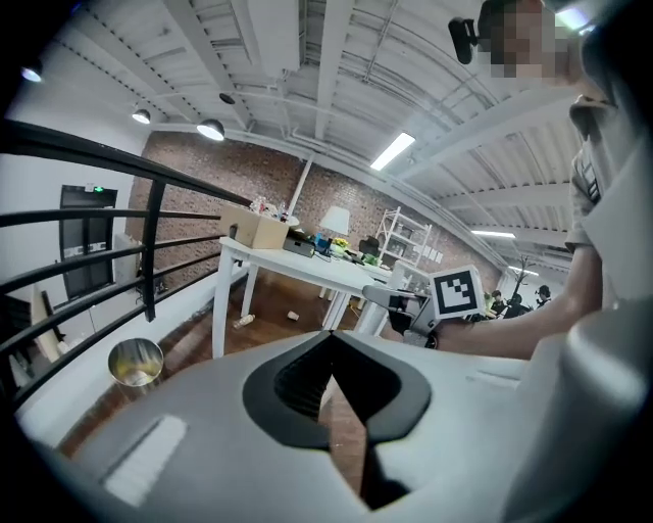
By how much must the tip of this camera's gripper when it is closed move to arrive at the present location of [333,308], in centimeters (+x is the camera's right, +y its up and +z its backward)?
(4.5, -39.1, -116.2)

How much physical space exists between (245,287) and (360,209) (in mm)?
2987

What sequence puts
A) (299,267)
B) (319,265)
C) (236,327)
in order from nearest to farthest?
(299,267)
(319,265)
(236,327)

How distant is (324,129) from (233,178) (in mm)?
2371

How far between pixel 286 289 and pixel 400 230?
2688 millimetres

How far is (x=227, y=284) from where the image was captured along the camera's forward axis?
664 millimetres

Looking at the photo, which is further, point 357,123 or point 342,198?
point 342,198

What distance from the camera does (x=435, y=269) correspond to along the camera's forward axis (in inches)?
156.69

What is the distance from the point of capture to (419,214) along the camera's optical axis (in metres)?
3.742

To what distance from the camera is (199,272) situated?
340.2 cm

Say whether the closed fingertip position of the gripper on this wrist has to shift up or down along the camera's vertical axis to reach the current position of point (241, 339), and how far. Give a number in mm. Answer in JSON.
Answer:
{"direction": "down", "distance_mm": 563}

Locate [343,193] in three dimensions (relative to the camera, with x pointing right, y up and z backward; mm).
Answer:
(386, 1488, -3475)

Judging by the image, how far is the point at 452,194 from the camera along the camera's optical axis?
304.7cm

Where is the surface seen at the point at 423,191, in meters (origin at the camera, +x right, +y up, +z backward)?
(2.643, 1.778, -3.628)

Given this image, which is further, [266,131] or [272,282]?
[266,131]

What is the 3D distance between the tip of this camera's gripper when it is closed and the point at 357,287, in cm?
60.2

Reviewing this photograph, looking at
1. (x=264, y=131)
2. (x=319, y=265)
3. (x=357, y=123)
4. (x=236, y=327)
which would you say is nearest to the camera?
(x=319, y=265)

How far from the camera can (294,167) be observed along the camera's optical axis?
3267mm

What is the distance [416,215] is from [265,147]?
4189 mm

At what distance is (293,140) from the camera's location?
111.48 inches

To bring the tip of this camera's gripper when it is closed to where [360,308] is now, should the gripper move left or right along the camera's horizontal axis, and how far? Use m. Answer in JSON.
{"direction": "right", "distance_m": 0.512}

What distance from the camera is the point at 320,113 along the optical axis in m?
1.953

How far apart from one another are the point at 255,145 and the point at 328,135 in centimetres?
174.4

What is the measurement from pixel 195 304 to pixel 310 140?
329.3 centimetres

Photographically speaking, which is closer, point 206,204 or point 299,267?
point 299,267

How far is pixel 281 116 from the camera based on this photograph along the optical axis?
2325mm

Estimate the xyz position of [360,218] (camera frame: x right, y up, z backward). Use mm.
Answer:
(813, 932, -3614)
